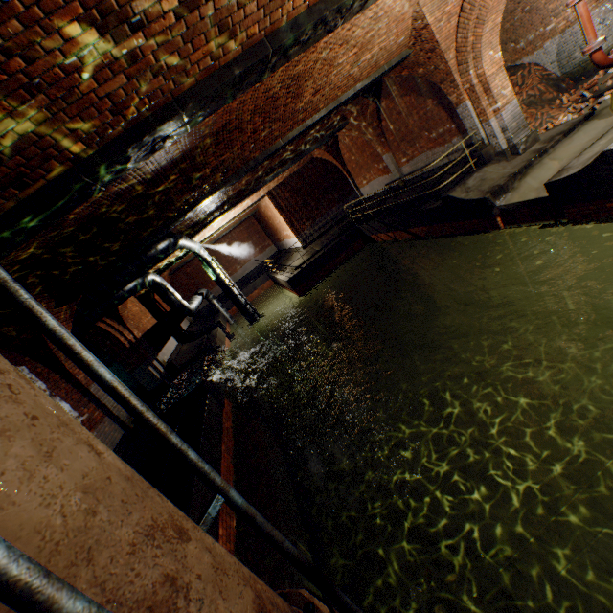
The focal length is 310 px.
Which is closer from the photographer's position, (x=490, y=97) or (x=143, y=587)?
(x=143, y=587)

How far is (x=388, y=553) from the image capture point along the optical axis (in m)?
7.45

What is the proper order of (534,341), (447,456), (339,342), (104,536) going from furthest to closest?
1. (339,342)
2. (534,341)
3. (447,456)
4. (104,536)

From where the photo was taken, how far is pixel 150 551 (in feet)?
4.45

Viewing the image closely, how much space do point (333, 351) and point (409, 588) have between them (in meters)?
11.2

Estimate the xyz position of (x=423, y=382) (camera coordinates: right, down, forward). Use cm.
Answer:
(450, 292, 1176)

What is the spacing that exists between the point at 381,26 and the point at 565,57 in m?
9.45

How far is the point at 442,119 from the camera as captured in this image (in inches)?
429

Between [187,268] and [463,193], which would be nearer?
[463,193]

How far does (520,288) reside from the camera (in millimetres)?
9914

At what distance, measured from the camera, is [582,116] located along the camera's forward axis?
29.9 feet

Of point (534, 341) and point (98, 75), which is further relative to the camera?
point (534, 341)

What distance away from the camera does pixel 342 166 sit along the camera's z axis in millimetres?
18484

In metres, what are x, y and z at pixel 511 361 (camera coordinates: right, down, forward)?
(6.57, 1.76, 9.80)

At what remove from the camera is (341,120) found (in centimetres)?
1316

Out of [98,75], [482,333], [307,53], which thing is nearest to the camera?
[98,75]

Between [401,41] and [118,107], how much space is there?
860 cm

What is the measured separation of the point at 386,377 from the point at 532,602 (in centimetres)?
834

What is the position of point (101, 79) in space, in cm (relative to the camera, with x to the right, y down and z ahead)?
(-177, -195, 264)

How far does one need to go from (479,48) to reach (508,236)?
17.2 ft

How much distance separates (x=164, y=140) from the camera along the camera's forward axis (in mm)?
3668

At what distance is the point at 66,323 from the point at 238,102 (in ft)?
24.2

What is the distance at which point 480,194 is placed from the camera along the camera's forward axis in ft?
29.3
